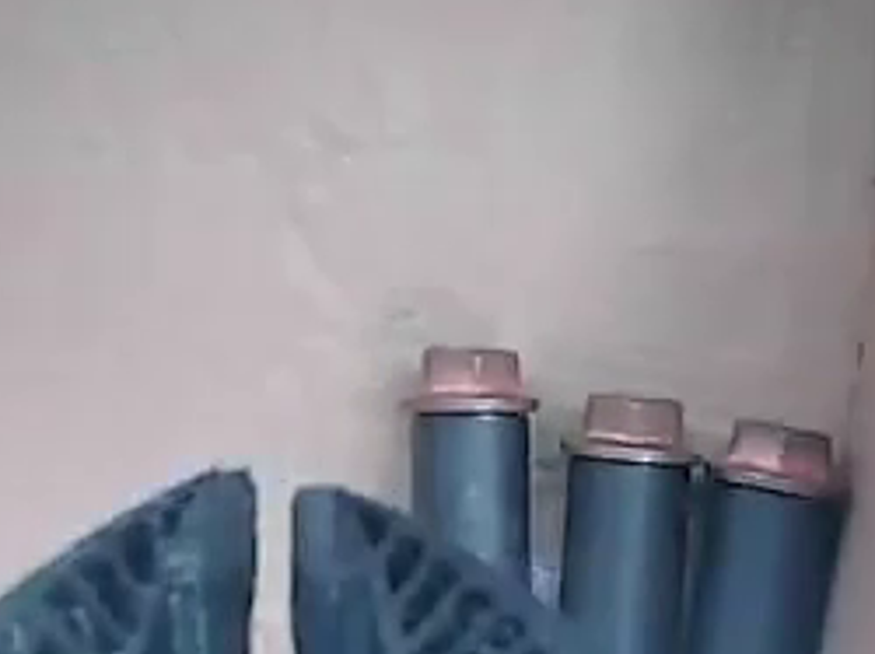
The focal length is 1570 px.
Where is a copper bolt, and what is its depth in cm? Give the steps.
Location: (467, 379)
Edges: (421, 379), (519, 379)
Span in pixels = 519 − 421 = 98 px
Actual span ≈ 1.5 cm
Distance from the camera = focal length × actual span / span in pixels = 1570 × 1.5 / 98 = 24.0 cm
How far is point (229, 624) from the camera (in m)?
0.12
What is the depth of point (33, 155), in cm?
27.1
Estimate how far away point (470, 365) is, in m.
0.24
